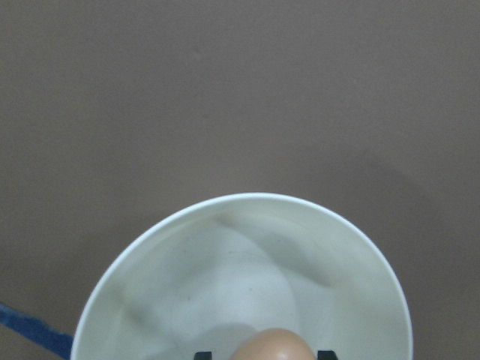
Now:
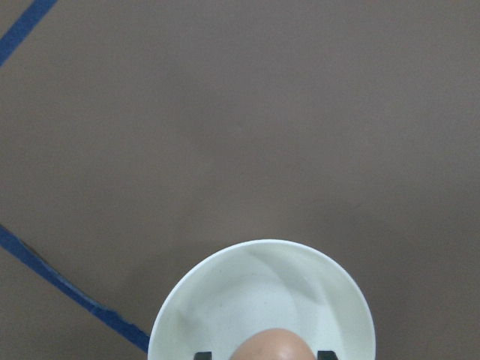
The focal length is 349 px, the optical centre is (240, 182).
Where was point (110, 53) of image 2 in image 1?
out of view
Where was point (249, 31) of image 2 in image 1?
out of view
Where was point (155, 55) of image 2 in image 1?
out of view
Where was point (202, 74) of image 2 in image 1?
out of view
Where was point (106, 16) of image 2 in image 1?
out of view
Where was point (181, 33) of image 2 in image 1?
out of view
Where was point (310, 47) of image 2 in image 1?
out of view
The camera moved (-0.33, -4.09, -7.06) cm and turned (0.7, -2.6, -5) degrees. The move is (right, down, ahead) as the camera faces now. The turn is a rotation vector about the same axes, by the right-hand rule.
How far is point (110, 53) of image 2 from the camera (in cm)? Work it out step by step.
Match in image 1: out of view, so can't triangulate
Estimated depth ~ 21.9 cm
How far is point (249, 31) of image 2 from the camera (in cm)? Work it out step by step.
Match in image 1: out of view, so can't triangulate
Estimated depth ~ 22.9 cm
